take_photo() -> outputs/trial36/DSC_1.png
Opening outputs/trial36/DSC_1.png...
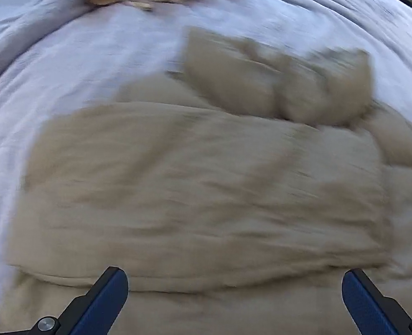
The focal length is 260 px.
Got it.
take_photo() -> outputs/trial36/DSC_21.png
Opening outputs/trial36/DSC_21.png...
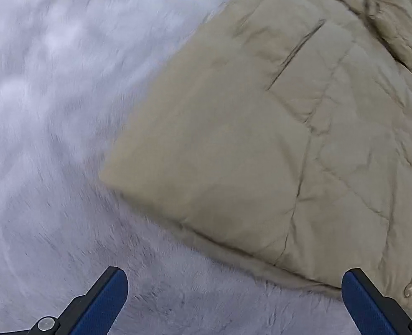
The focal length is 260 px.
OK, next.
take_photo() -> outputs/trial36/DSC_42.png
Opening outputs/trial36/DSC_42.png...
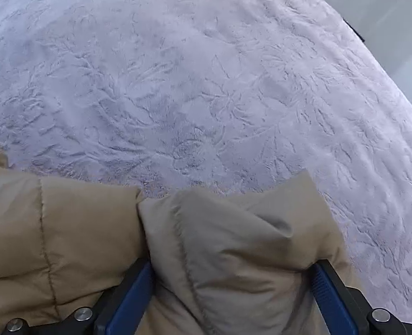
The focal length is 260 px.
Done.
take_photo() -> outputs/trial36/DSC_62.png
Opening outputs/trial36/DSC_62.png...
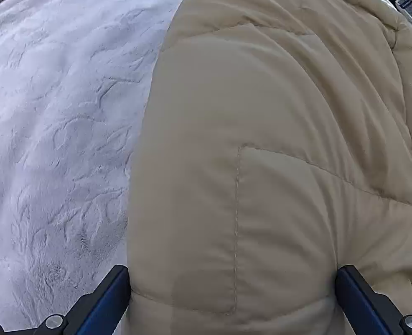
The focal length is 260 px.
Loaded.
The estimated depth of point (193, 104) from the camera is 9.7 centimeters.
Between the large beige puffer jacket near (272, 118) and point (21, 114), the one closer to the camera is the large beige puffer jacket near (272, 118).
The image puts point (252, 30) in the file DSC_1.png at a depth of 40.2 centimeters.
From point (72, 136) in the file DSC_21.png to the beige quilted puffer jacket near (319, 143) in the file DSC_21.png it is 15.9 centimeters.
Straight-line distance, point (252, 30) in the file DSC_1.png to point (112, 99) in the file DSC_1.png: 28.2 centimeters.
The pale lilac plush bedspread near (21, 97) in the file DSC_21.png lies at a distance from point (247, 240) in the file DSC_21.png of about 17.6 centimeters.
